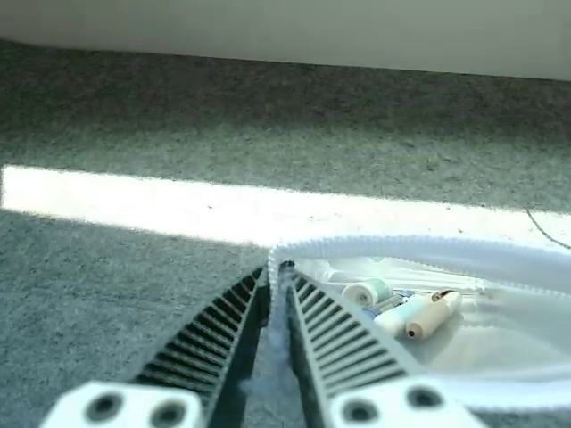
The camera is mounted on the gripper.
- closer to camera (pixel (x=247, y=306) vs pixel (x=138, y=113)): pixel (x=247, y=306)
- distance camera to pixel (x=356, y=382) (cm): 8.1
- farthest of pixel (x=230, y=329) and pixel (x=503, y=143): pixel (x=503, y=143)
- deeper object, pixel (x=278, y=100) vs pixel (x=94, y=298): pixel (x=278, y=100)
